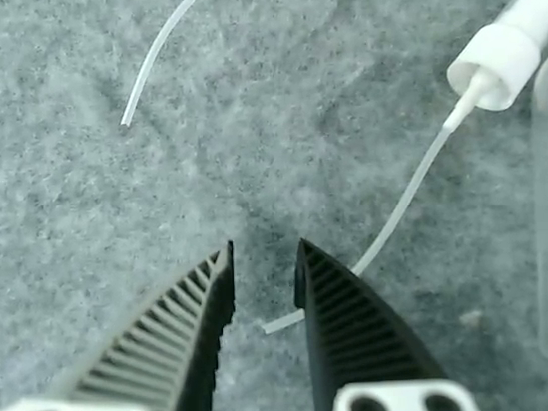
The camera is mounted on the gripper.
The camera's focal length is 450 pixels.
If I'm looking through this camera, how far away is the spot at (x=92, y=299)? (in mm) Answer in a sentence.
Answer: The distance from the camera to the spot at (x=92, y=299) is 158 mm.
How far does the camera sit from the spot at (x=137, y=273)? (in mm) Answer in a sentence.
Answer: The estimated depth of the spot at (x=137, y=273) from the camera is 158 mm.
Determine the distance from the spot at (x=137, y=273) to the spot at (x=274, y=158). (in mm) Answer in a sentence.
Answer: A straight line from the spot at (x=137, y=273) to the spot at (x=274, y=158) would be 63 mm long.
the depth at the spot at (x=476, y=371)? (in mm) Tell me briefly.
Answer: The spot at (x=476, y=371) sits 137 mm from the camera.
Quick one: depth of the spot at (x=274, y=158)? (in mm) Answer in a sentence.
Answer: Relative to the camera, the spot at (x=274, y=158) sits at a depth of 157 mm.
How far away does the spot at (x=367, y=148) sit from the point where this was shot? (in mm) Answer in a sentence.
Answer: Seen from the camera, the spot at (x=367, y=148) lies at a depth of 153 mm.
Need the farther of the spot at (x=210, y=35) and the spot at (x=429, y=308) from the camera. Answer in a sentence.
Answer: In this photo, of the spot at (x=210, y=35) and the spot at (x=429, y=308), the more distant one is the spot at (x=210, y=35).
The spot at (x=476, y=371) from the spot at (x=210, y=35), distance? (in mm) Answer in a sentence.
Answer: From the spot at (x=476, y=371) to the spot at (x=210, y=35) it is 146 mm.
